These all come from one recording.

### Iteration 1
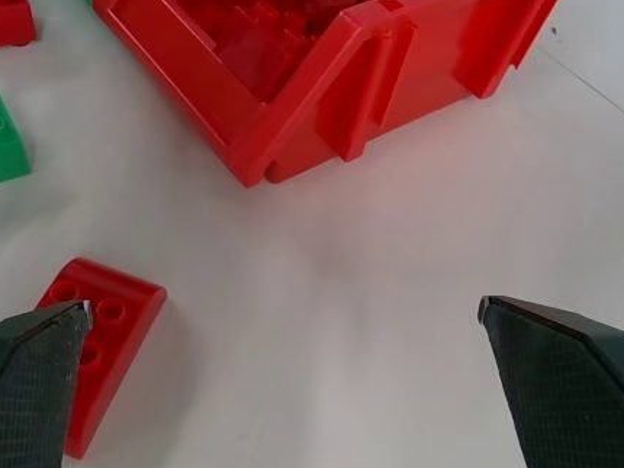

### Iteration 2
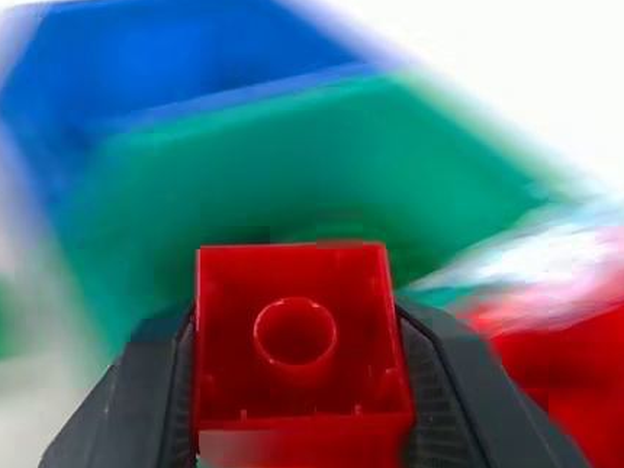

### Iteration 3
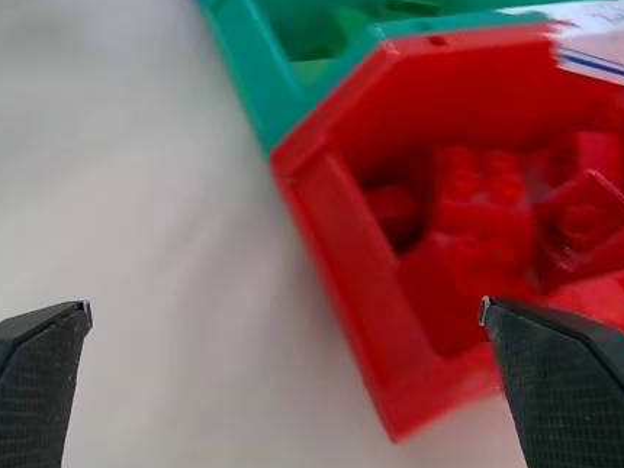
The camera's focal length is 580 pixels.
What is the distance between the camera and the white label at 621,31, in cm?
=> Close to 23.4 centimetres.
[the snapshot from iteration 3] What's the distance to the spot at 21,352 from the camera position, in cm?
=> Approximately 6.9 centimetres.
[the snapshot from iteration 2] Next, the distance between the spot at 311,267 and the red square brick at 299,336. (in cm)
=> Approximately 1.1 centimetres.
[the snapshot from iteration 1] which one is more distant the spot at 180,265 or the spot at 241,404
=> That's the spot at 180,265.
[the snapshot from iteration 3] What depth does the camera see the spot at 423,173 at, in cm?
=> The spot at 423,173 sits about 22.4 centimetres away.
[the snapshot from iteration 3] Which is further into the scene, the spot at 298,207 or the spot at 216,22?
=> the spot at 216,22
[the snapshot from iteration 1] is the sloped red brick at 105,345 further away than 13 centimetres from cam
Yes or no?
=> yes
